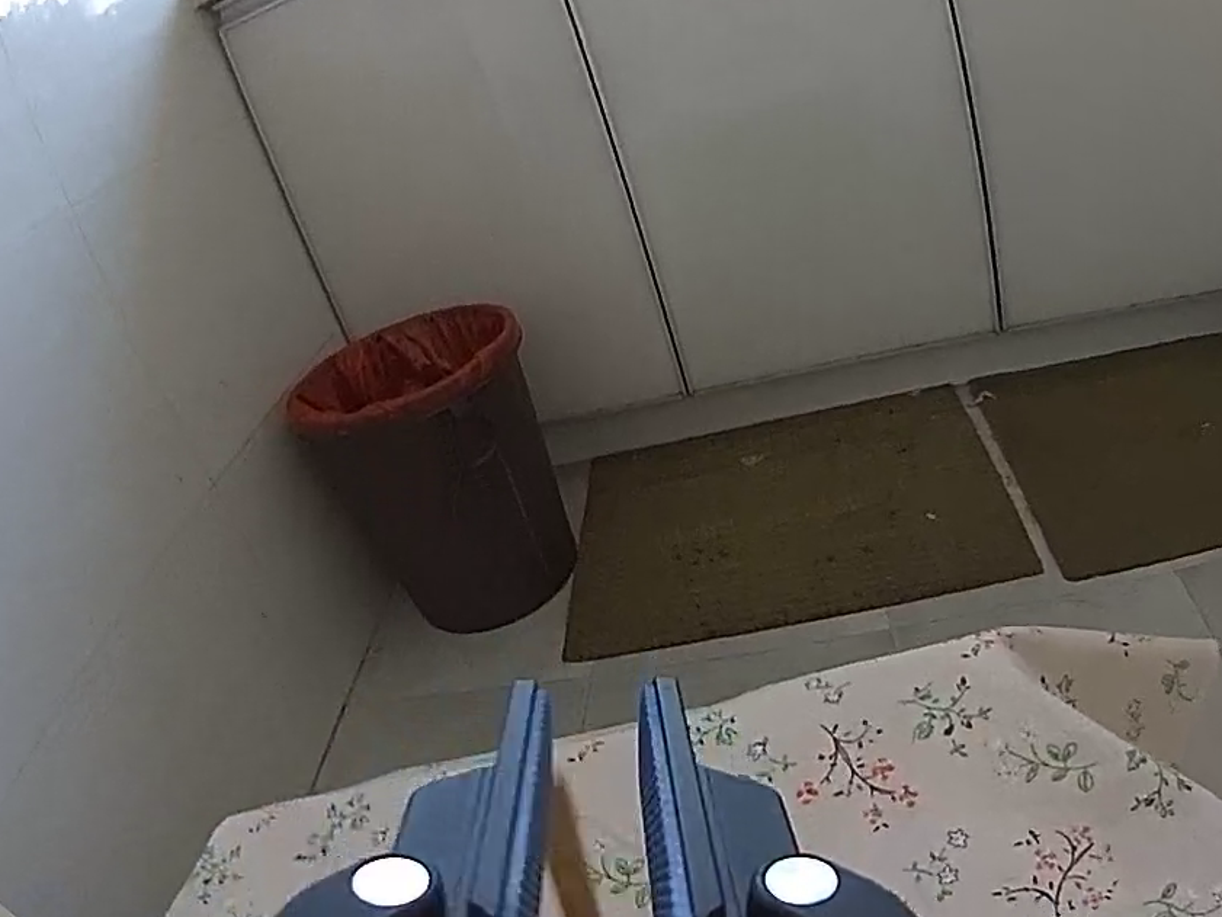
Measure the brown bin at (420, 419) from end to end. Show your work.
Physical size ≈ 36.4 cm
Endpoints: (391, 326), (468, 630)
Size in the image = sqrt((468 - 391)^2 + (630 - 326)^2) = 314 px
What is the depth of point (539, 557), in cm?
98.7
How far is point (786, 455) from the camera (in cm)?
107.8
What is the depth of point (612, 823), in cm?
40.1
